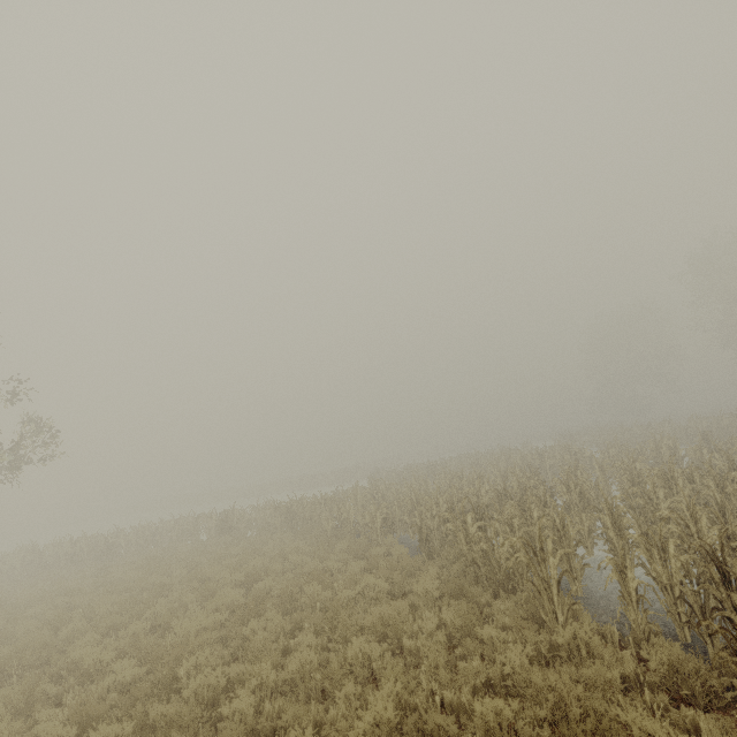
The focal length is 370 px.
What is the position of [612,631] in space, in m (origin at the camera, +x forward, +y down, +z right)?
(6.00, 4.28, 3.97)

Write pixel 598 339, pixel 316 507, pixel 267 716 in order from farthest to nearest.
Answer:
pixel 598 339 > pixel 316 507 > pixel 267 716

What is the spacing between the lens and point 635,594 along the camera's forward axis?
5.73 m

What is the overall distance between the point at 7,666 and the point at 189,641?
15.5 feet

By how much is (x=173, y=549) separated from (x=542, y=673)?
19997 millimetres

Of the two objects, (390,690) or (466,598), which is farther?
(466,598)

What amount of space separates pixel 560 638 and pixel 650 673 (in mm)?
1066

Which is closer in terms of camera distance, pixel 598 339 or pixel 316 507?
pixel 316 507

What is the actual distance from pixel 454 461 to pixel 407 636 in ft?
79.9

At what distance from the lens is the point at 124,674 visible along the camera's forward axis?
23.0 feet

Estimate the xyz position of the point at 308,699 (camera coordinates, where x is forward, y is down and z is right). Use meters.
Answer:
(5.82, 5.23, -0.95)

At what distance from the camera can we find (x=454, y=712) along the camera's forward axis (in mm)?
5004

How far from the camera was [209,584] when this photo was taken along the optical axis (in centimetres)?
1096

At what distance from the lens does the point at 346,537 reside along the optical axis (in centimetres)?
1446

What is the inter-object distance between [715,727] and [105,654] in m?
9.96

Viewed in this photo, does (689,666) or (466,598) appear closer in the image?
(689,666)

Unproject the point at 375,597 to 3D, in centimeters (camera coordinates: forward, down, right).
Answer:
(880, 546, 18)

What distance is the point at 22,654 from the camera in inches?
325

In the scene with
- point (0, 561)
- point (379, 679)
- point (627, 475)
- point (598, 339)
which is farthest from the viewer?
point (598, 339)

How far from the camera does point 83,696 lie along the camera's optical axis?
6582 millimetres

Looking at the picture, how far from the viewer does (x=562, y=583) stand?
8.45 meters
